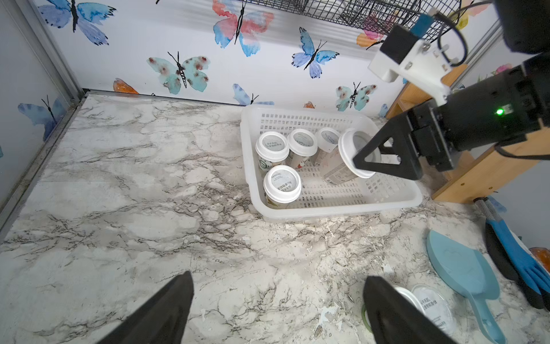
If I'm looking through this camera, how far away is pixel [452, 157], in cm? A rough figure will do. 18 centimetres
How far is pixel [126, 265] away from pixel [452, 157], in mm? 438 millimetres
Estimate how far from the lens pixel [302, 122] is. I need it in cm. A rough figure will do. 48 centimetres
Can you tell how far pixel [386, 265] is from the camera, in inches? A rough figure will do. 15 inches
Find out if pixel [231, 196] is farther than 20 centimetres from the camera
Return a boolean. true
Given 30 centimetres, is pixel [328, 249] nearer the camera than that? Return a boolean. false
